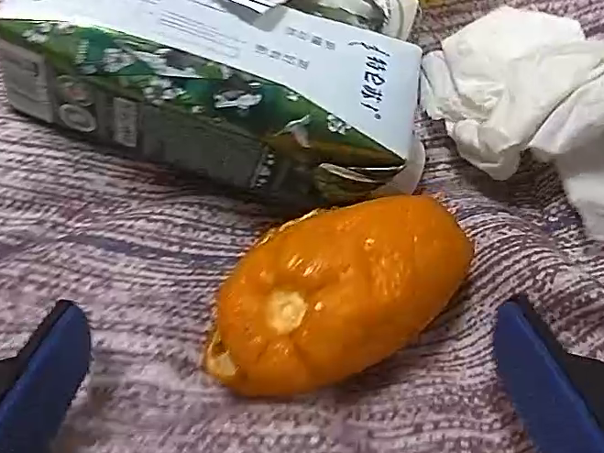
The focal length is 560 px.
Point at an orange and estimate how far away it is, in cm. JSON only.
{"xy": [335, 291], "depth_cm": 11.3}
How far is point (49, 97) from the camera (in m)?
0.15
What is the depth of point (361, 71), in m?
0.15
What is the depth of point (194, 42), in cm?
14.2
